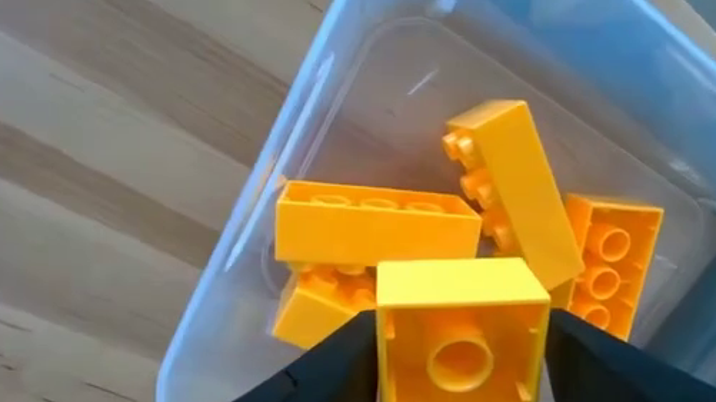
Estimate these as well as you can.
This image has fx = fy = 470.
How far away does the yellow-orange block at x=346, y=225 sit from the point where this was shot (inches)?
5.6 inches

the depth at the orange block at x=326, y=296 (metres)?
0.151 metres

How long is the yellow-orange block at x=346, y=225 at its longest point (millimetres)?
63 millimetres

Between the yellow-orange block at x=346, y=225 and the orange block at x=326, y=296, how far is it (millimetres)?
26 millimetres

